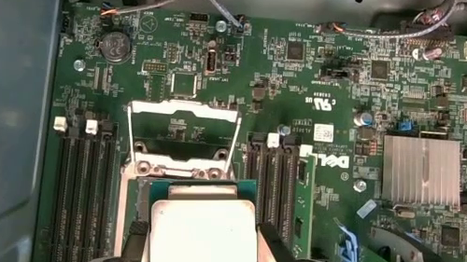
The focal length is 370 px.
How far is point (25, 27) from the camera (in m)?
0.209
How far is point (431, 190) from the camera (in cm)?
23.3
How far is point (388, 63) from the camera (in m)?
0.252
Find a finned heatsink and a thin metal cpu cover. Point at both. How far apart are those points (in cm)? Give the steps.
Finned heatsink: at (423, 171), depth ≈ 23.4 cm
Thin metal cpu cover: at (183, 107), depth ≈ 24.3 cm
Difference across the image ≈ 15.9 cm
Depth difference = 24.3 - 23.4 = 0.9 cm
Distance = √(difference across the image² + depth difference²) = √(15.9² + 0.9²) = 15.9 cm
